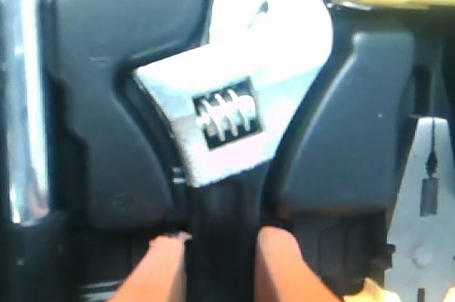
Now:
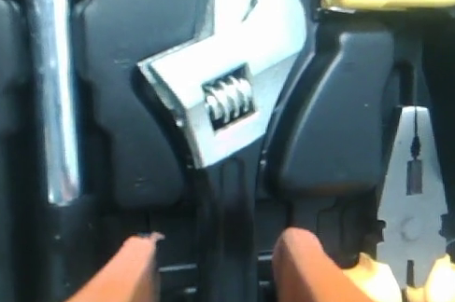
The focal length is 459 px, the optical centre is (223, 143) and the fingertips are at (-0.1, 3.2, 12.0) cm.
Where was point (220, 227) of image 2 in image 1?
[212, 252]
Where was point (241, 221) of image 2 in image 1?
[236, 247]
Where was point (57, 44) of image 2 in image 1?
[24, 36]
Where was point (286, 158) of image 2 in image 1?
[287, 174]
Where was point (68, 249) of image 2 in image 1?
[34, 276]
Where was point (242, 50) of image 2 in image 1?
[245, 59]
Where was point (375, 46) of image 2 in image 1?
[393, 48]
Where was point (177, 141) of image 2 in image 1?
[164, 152]
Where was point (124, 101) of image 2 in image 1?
[102, 104]
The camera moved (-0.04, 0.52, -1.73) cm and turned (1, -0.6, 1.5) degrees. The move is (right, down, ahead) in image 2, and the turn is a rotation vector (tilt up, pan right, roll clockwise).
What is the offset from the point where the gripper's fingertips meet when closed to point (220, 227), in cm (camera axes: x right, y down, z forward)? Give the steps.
In image 1: (212, 252)
Lens distortion: small
Corrected for the turn = (212, 252) rotated by (-1, 0.6, -1.5) degrees = (220, 261)
Shift in y = 261 - 227 = 34 px
Pixels from centre = 261 - 143 = 118 px
Depth = (focal length * move down - pixels from centre * move ahead) / shift = (459 * 0.52 - 118 * (-1.73)) / 34 = (238.68 - (-204.14)) / 34 = 442.82 / 34 = 13.0 cm
Right of the camera = (x - centre x) * depth / focal length = (220 - 223) * 13.0 / 459 = -0.1 cm
Down from the camera = (y - centre y) * depth / focal length = (227 - 143) * 13.0 / 459 = 2.4 cm
Offset = (right, down, depth) - fingertips = (-0.1, 2.4, 13.0) - (-0.1, 3.2, 12.0) = (0.0, -0.8, 1.0) cm
Is that point where the fingertips would close? maybe
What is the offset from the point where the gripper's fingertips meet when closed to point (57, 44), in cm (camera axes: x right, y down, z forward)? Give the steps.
In image 1: (24, 36)
Lens distortion: small
Corrected for the turn = (24, 36) rotated by (-1, 0.6, -1.5) degrees = (28, 50)
Shift in x = 28 - 57 = -29 px
Pixels from centre = 28 - 223 = -195 px
Depth = (focal length * move right - pixels from centre * move ahead) / shift = (459 * (-0.04) - (-195) * (-1.73)) / (-29) = (-18.36 - 337.35) / (-29) = -355.71 / (-29) = 12.3 cm
Right of the camera = (x - centre x) * depth / focal length = (57 - 223) * 12.3 / 459 = -4.4 cm
Down from the camera = (y - centre y) * depth / focal length = (44 - 143) * 12.3 / 459 = -2.7 cm
Offset = (right, down, depth) - fingertips = (-4.4, -2.7, 12.3) - (-0.1, 3.2, 12.0) = (-4.3, -5.9, 0.3) cm
Is that point where the fingertips would close? no
